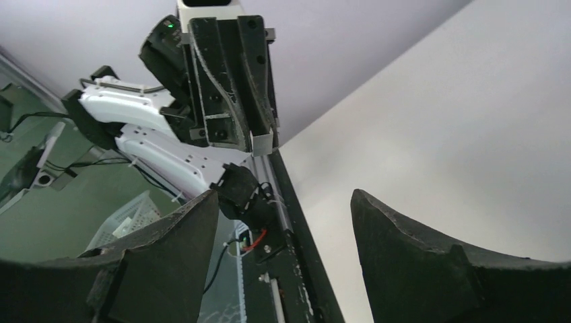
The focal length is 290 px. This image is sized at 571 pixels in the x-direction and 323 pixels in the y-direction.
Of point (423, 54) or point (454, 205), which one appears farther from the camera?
point (423, 54)

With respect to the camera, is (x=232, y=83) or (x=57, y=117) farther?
(x=57, y=117)

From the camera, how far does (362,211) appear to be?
0.127m

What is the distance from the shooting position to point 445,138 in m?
0.482

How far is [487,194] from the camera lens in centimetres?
37.8

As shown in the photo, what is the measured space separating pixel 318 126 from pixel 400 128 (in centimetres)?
24.9

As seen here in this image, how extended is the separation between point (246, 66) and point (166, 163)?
0.367m

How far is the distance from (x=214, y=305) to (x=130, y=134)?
0.349 meters

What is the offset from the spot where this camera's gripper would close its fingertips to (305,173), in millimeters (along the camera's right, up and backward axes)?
(41, -11, -508)

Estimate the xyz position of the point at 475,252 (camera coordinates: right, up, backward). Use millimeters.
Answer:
(48, -23, -73)

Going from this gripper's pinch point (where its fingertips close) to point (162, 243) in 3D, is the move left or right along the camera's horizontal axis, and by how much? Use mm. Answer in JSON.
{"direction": "left", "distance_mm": 34}

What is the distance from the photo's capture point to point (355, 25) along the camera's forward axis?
760 millimetres

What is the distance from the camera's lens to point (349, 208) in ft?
1.671

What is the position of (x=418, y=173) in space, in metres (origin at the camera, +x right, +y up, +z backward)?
(0.211, -0.020, -0.468)

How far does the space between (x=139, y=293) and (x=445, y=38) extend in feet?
2.646

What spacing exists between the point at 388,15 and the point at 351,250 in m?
0.638

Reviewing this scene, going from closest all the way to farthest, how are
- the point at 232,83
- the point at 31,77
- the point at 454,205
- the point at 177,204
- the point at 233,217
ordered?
the point at 232,83, the point at 454,205, the point at 233,217, the point at 31,77, the point at 177,204

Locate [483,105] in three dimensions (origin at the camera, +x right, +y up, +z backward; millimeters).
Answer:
(326, 94, -479)

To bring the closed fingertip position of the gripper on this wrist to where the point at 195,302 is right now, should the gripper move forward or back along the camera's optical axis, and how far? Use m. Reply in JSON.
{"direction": "back", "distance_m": 0.038}

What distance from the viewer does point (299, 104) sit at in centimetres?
83.8

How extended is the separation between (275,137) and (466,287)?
13.9 centimetres

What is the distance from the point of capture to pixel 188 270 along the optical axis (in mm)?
102

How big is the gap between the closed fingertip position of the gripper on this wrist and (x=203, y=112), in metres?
0.127

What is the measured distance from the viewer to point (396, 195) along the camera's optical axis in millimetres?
465

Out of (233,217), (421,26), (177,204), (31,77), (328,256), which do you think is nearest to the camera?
(328,256)

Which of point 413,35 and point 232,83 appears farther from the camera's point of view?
point 413,35

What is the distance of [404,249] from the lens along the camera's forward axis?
83mm
